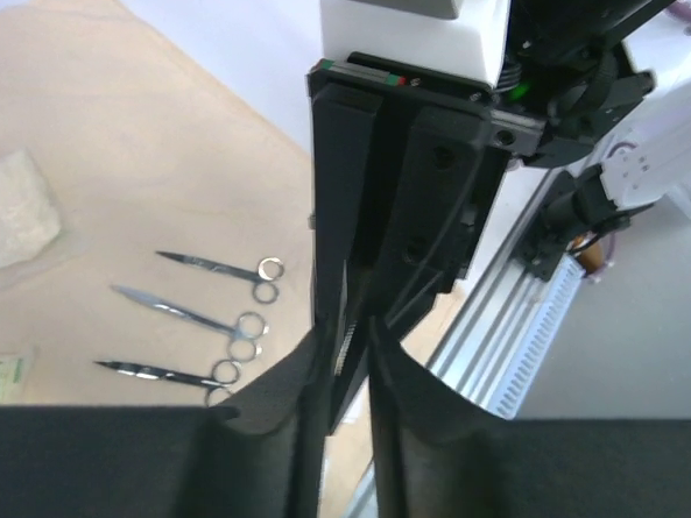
Depth estimate for the scissors seen at (187, 311), please.

About 46.6 centimetres.

Depth estimate for pixel (423, 167), please.

About 13.9 centimetres.

Depth estimate for pixel (417, 176), please.

About 14.1 centimetres.

Depth estimate for pixel (138, 210), please.

About 47.6 centimetres.

Depth estimate for pixel (459, 211), please.

About 15.8 centimetres.

Depth estimate for pixel (513, 356), please.

About 59.4 centimetres.

How far apart, point to point, are pixel (399, 509) and pixel (416, 335)?

About 49.2 centimetres.

